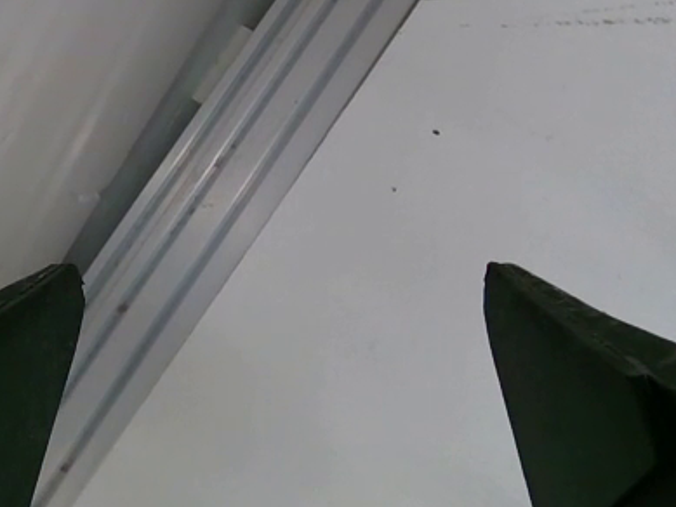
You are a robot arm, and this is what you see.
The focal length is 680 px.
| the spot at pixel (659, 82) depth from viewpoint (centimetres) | 44.1 |
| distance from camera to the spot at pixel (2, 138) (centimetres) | 39.4 |
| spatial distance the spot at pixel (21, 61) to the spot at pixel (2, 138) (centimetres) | 4.9 |
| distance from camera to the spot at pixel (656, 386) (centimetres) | 8.2 |
